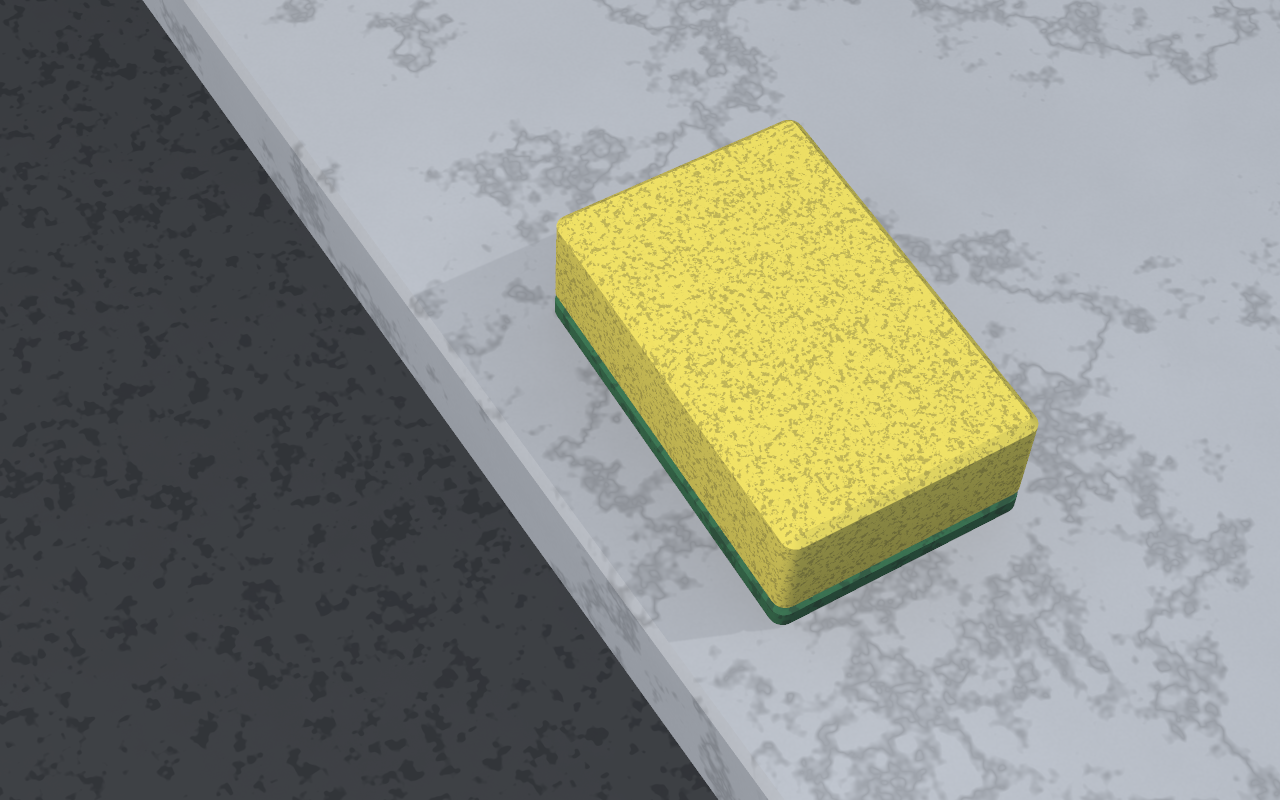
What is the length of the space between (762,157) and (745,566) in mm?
90

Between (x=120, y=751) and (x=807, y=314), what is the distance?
93.8 cm

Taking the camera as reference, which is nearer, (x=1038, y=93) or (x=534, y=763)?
(x=1038, y=93)

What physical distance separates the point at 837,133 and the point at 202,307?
39.64 inches

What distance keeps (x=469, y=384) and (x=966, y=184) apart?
127 mm

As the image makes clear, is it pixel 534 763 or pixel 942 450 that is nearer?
pixel 942 450

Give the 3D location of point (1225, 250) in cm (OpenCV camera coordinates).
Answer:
(13.4, -3.4, 58.1)

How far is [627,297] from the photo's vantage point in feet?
1.724

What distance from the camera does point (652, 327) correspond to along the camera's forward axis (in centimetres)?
52.1

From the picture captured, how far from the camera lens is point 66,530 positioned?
4.790 feet

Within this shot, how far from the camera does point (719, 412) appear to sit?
510 millimetres

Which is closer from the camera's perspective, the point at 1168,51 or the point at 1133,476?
the point at 1133,476

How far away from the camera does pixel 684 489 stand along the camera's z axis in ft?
1.751

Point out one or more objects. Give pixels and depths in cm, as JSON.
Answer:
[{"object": "sponge", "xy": [790, 368], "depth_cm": 51.7}]

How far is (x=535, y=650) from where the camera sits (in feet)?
4.685

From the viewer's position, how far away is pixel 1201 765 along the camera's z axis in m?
0.506

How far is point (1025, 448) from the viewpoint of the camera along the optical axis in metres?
0.517

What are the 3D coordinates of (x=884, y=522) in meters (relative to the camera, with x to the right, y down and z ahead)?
(0.049, 0.024, 0.507)
